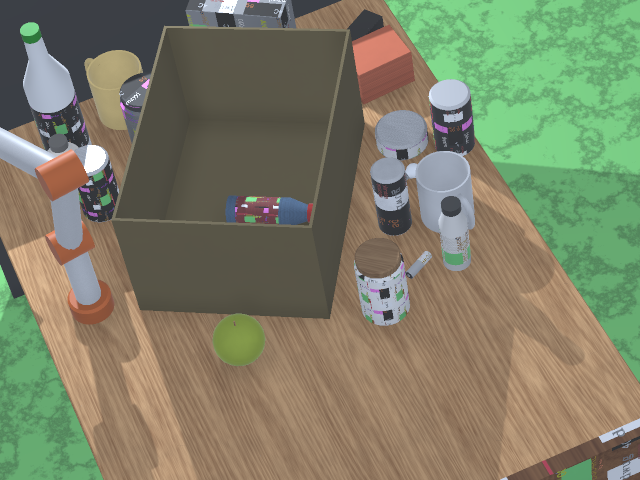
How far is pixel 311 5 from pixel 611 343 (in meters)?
1.133

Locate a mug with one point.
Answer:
[110, 83]

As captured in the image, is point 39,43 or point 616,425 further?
point 39,43

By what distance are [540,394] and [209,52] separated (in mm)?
781

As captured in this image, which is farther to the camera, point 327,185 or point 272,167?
point 272,167

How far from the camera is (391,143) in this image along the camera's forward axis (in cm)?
324.1

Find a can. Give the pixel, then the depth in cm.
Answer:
[452, 116], 317.1 cm

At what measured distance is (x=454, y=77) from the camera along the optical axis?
4.320m

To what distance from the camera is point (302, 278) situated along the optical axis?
9.869 feet

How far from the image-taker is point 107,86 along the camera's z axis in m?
3.412

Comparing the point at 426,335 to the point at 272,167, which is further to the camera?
the point at 272,167

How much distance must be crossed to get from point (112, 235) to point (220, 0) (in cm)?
41.5

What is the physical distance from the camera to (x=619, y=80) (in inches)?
167.55

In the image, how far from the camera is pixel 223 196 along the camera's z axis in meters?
3.257

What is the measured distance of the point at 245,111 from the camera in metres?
3.336

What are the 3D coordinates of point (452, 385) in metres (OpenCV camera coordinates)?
(0.195, 0.214, 2.974)

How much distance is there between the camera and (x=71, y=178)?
2.764m

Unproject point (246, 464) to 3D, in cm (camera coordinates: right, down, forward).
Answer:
(-10.7, 32.6, 293.2)

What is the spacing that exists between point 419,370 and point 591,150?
4.178 feet
